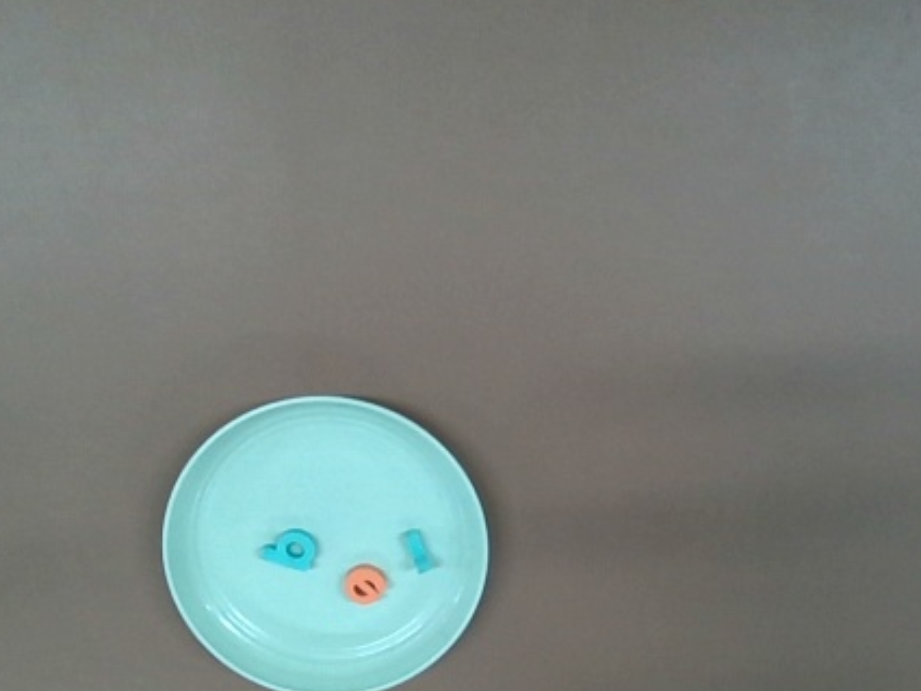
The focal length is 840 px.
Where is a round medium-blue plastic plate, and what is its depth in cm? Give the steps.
Pixel: (343, 471)
Endpoints: (213, 435), (437, 659)
Apparent span = √((437 - 213)² + (659 - 435)²) = 317 px
Actual span ≈ 19.6 cm
Distance from the camera = focal length · actual span / apparent span = 840 · 19.6 / 317 = 51.9 cm
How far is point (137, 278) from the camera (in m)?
0.491
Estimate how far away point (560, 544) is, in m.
0.537
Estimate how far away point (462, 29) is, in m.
0.456
